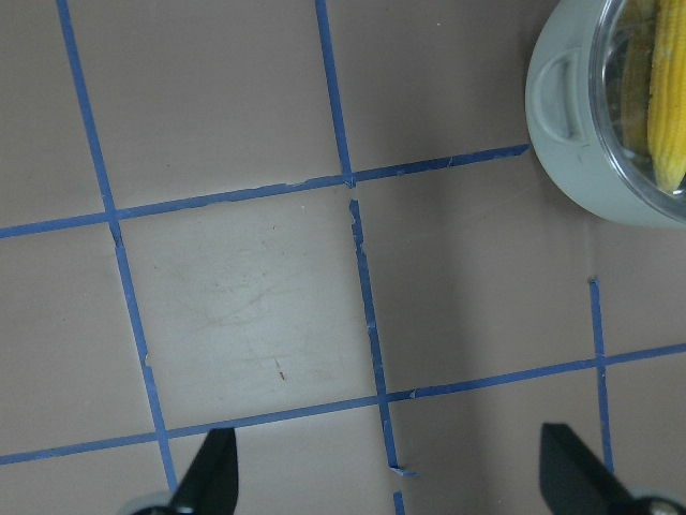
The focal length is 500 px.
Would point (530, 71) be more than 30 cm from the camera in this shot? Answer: yes
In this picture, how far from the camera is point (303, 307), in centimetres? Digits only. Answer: 51.8
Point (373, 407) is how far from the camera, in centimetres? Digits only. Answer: 53.9
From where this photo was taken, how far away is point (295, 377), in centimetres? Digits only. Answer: 53.0
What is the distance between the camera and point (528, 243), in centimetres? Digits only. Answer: 51.7
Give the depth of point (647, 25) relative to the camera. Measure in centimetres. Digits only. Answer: 41.2
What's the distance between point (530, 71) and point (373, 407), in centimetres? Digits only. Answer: 37.1
